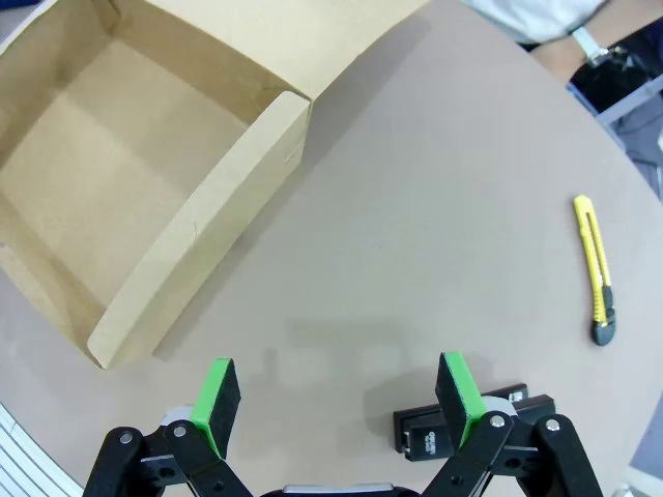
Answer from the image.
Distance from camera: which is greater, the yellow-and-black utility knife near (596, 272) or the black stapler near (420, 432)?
the yellow-and-black utility knife
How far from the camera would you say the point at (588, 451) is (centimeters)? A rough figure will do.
28 cm
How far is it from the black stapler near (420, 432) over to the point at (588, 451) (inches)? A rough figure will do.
9 in
